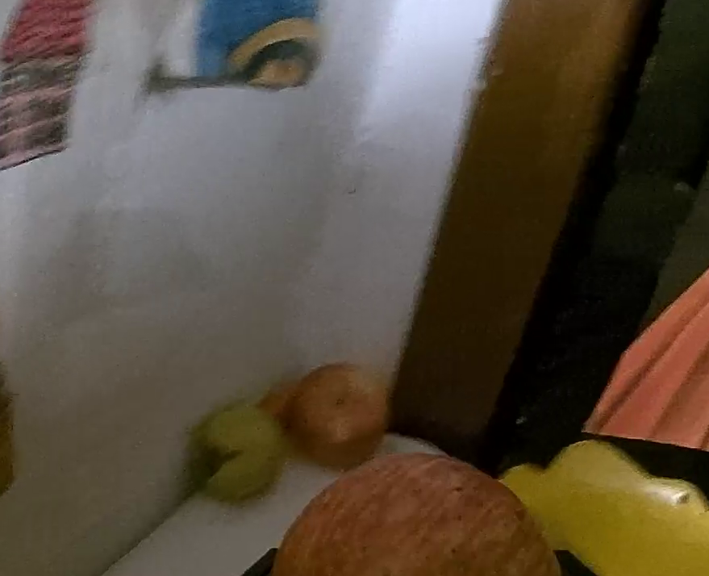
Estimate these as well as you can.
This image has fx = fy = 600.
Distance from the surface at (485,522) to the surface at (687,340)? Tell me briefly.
The straight-line distance between the surface at (687,340) and the surface at (485,522) is 65.7 centimeters.
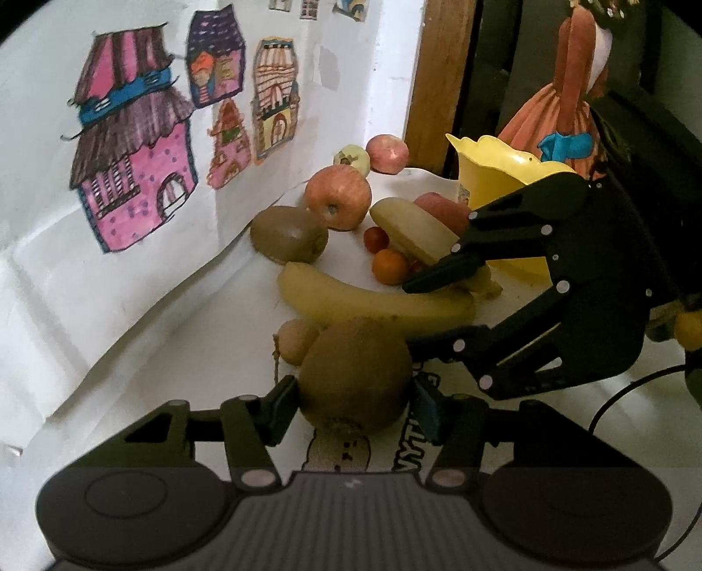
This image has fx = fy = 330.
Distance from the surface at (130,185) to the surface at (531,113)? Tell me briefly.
The straight-line distance between the surface at (531,113) and the surface at (130,185) is 88.0 centimeters.
